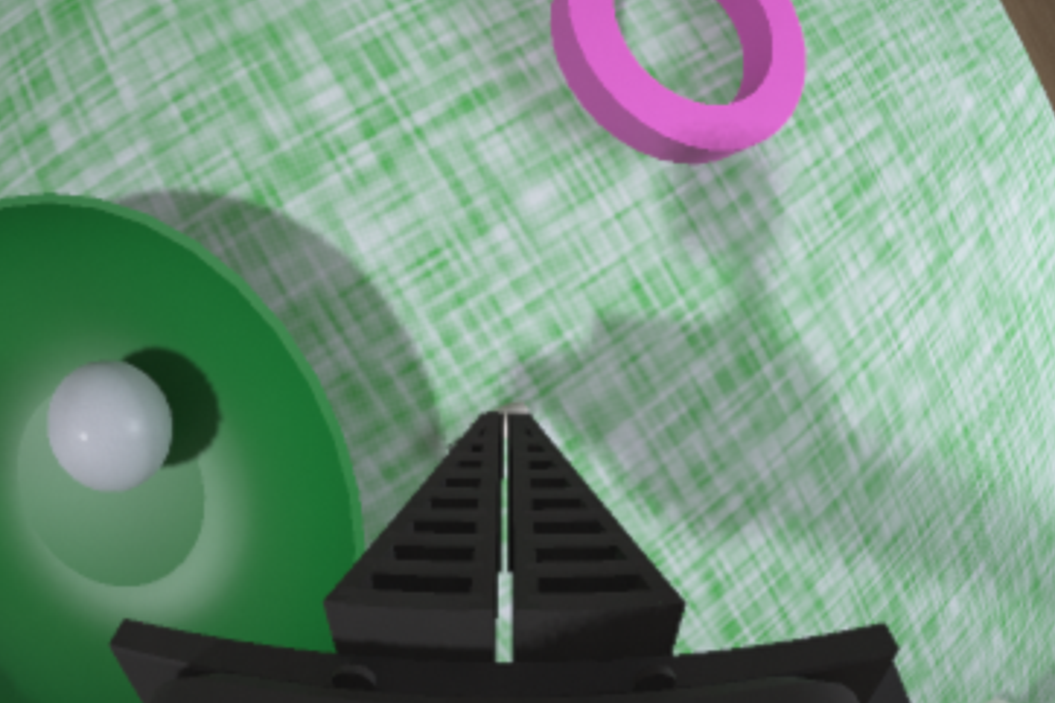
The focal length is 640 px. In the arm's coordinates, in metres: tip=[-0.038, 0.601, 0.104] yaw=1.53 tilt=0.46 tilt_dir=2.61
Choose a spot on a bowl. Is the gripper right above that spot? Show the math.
Bowl: at (51, 549)
Spot straight below the gripper: (440, 393)
Gap right in the image ≈ -0.156 m
Gap up in the image ≈ -0.064 m
Image right, in the arm's axes = (cos(yaw), sin(yaw)) = (cos(1.53), sin(1.53)) = (0.041, 0.999)
Image up, in the arm's axes = (-sin(yaw), cos(yaw)) = (-0.999, 0.041)
Move = gap right * image right + gap up * image up = -0.156 * (0.041, 0.999) + (-0.064) * (-0.999, 0.041) = (0.058, -0.158) m
Target = tip + move = (-0.038, 0.601) + (0.058, -0.158) = (0.020, 0.443) m
Length of the move = sqrt(0.058^2 + (-0.158)^2) = 0.168 m
Lined up (within 0.02 m)? 0.168 >= 0.02, so no
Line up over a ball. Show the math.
Ball: at (109, 427)
Spot straight below the gripper: (440, 393)
Gap right in the image ≈ -0.107 m
Gap up in the image ≈ -0.007 m
Image right, in the arm's axes = (cos(yaw), sin(yaw)) = (cos(1.53), sin(1.53)) = (0.041, 0.999)
Image up, in the arm's axes = (-sin(yaw), cos(yaw)) = (-0.999, 0.041)
Move = gap right * image right + gap up * image up = -0.107 * (0.041, 0.999) + (-0.007) * (-0.999, 0.041) = (0.003, -0.107) m
Target = tip + move = (-0.038, 0.601) + (0.003, -0.107) = (-0.035, 0.494) m
Length of the move = sqrt(0.003^2 + (-0.107)^2) = 0.107 m
Lined up already (within 0.02 m)? 0.107 >= 0.02, so no
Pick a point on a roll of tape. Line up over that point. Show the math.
Roll of tape: at (616, 74)
Spot straight below the gripper: (440, 393)
Gap right in the image ≈ 0.061 m
Gap up in the image ≈ 0.118 m
Image right, in the arm's axes = (cos(yaw), sin(yaw)) = (cos(1.53), sin(1.53)) = (0.041, 0.999)
Image up, in the arm's axes = (-sin(yaw), cos(yaw)) = (-0.999, 0.041)
Move = gap right * image right + gap up * image up = 0.061 * (0.041, 0.999) + 0.118 * (-0.999, 0.041) = (-0.115, 0.066) m
Target = tip + move = (-0.038, 0.601) + (-0.115, 0.066) = (-0.153, 0.667) m
Length of the move = sqrt((-0.115)^2 + 0.066^2) = 0.133 m
Lined up already (within 0.02 m)? 0.133 >= 0.02, so no
